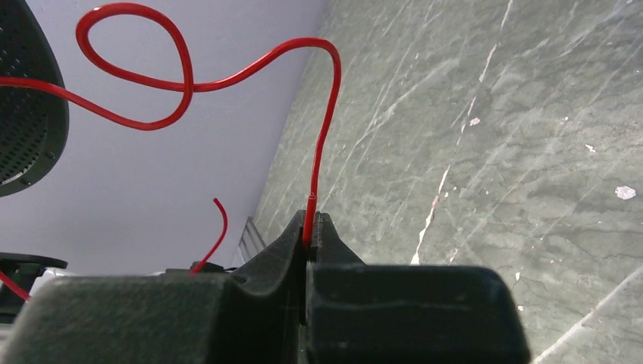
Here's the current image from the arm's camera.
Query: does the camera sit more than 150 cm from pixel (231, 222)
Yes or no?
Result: No.
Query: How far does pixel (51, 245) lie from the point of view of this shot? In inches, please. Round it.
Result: 24 in.
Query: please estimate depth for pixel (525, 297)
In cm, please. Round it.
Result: 18 cm.
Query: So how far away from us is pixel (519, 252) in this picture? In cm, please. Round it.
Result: 19 cm.
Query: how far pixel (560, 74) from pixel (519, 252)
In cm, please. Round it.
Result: 11 cm.
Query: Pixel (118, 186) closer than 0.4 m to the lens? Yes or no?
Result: No.
